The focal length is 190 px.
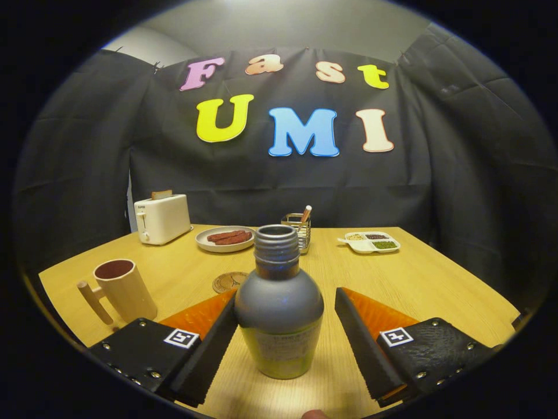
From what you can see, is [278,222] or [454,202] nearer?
[454,202]

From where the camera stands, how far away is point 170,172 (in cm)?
91.8

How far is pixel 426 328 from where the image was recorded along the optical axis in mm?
54

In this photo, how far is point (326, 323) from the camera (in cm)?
20.5

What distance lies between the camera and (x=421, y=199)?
2.192 feet

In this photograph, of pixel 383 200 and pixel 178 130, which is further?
pixel 178 130

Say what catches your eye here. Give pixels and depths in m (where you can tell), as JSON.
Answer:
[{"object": "divided snack tray", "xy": [370, 241], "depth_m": 0.485}, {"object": "bottle", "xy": [279, 305], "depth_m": 0.097}, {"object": "wire utensil holder", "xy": [299, 230]}, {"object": "round coaster", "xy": [228, 281], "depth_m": 0.330}, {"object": "wooden table", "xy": [426, 274], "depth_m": 0.289}, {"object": "white toaster", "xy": [162, 218], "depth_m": 0.578}]

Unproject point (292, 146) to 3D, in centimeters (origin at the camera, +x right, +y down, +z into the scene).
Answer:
(5.5, -32.2, 80.4)

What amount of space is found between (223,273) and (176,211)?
0.433 m

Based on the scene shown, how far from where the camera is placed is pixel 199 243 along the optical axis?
0.502 metres

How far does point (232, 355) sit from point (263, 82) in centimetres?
113.8

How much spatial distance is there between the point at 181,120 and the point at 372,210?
1.130 metres

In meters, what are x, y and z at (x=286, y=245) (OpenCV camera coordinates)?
(0.004, 0.023, 0.103)

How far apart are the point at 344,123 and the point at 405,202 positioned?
19.33 inches

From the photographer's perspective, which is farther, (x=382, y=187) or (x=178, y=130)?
(x=178, y=130)

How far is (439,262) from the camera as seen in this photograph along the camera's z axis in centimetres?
32.1

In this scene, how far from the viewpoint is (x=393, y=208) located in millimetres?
721

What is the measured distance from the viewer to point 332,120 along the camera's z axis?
75.5 cm
